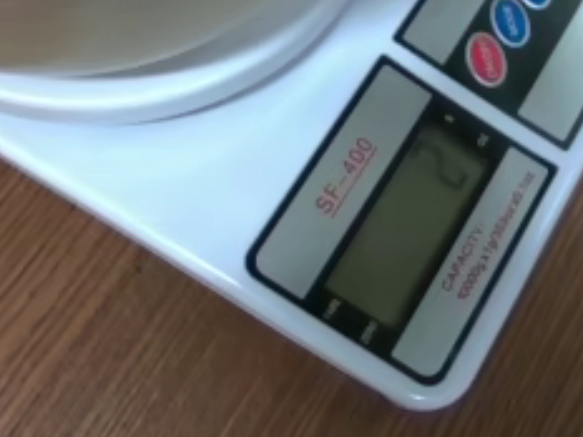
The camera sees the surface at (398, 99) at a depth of 21.1 centimetres.
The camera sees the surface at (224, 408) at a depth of 21.1 centimetres.
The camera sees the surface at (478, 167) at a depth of 21.0 centimetres.
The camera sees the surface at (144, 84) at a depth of 19.7 centimetres.
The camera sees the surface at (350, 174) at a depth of 20.6 centimetres.
